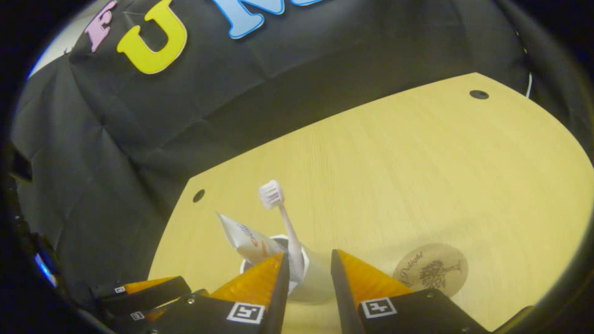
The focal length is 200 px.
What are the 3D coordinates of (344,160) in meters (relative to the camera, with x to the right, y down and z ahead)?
(0.098, -0.016, 0.404)

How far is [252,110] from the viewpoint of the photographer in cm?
58.1

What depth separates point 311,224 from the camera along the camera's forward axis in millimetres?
316

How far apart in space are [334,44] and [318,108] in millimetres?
225

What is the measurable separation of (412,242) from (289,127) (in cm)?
51.3

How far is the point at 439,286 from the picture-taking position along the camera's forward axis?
14.0 centimetres

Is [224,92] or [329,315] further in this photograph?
[224,92]

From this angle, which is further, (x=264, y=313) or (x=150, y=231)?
(x=150, y=231)

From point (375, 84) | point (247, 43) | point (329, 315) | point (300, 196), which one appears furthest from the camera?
point (375, 84)

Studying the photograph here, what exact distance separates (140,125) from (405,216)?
88.3 cm

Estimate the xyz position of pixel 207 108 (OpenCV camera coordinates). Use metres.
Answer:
(-0.293, -0.216, 0.578)

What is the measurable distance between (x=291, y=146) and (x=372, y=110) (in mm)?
258

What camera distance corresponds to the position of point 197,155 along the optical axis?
692 millimetres

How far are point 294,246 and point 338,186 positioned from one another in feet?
0.707

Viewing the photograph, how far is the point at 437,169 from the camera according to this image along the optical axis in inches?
10.46

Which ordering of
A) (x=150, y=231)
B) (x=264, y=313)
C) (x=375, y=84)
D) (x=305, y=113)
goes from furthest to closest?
(x=150, y=231), (x=305, y=113), (x=375, y=84), (x=264, y=313)

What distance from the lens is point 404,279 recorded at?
17.3 cm

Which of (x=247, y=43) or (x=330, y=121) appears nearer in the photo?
(x=247, y=43)

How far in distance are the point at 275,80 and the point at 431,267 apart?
1.896ft

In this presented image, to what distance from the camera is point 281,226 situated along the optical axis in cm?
34.2

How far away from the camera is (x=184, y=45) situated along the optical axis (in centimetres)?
42.1

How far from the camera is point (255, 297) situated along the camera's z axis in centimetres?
8.0

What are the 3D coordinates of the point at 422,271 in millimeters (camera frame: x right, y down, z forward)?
(147, 141, 169)
